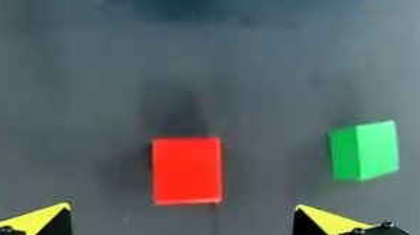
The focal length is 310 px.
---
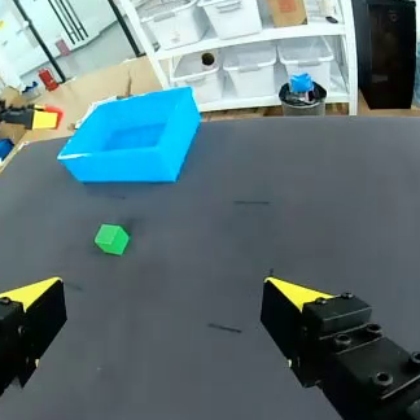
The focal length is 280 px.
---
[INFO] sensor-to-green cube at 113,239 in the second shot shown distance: 34.8 centimeters
